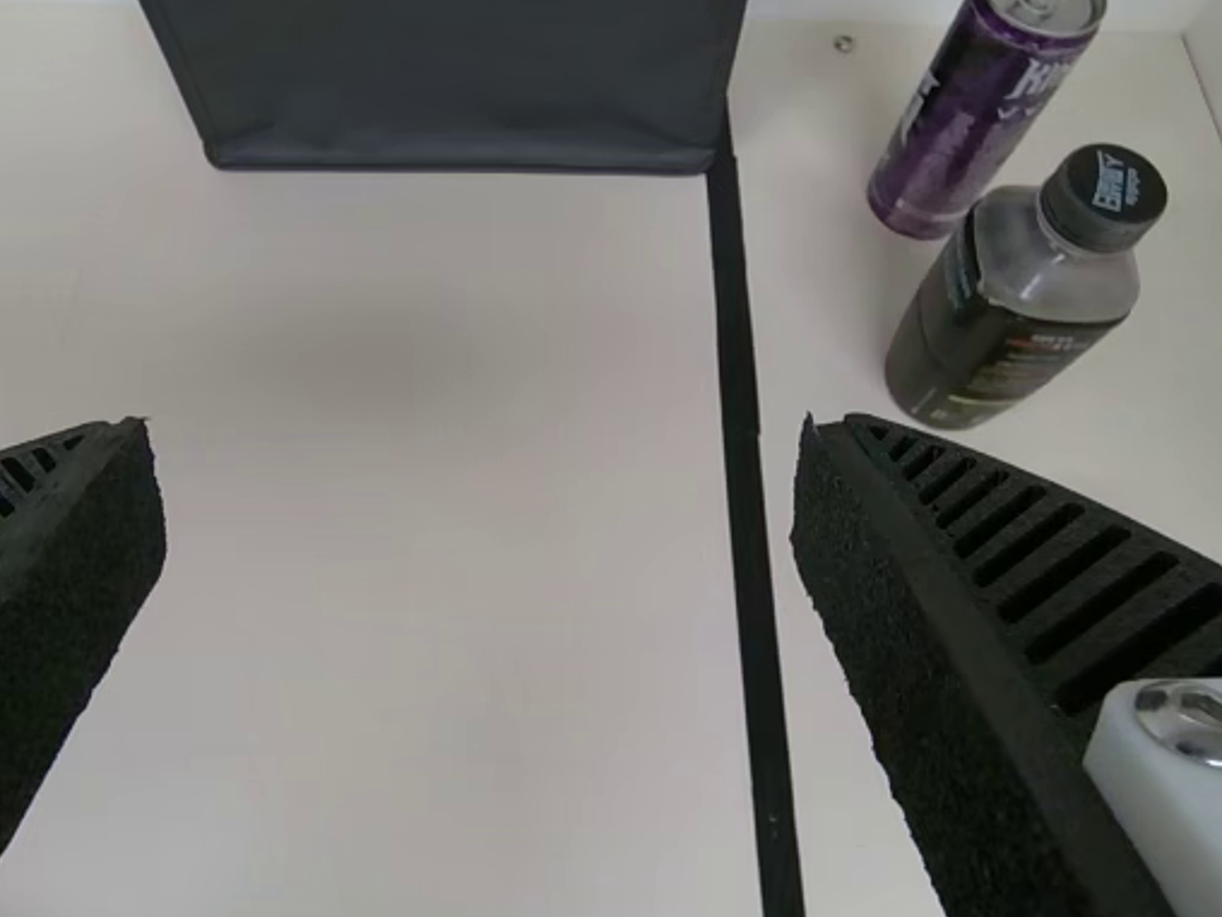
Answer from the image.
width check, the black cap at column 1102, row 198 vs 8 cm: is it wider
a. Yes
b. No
b
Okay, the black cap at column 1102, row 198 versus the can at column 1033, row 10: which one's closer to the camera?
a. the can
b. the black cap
b
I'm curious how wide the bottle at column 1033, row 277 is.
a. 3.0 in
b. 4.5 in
a
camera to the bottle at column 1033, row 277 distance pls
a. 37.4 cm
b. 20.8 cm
a
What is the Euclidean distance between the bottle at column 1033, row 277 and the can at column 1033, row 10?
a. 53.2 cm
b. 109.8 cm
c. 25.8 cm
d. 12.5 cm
d
